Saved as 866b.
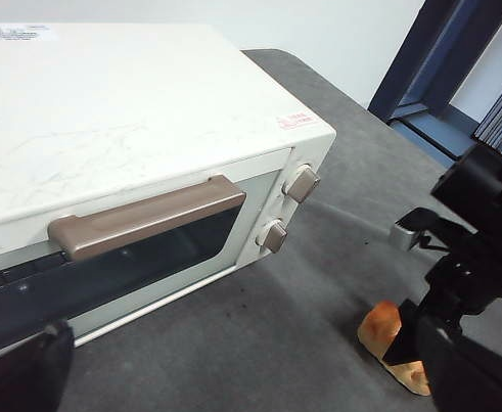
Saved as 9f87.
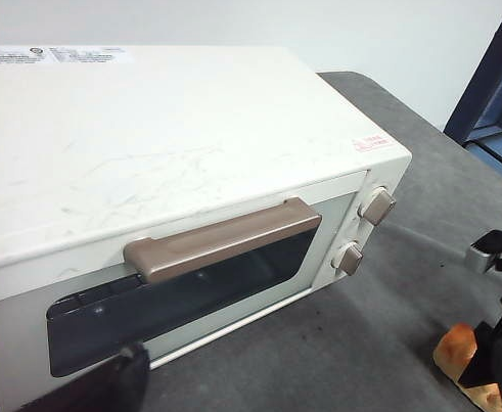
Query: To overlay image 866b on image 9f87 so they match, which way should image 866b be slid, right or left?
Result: right
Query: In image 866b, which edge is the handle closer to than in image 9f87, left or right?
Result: left
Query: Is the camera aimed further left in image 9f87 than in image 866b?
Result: yes
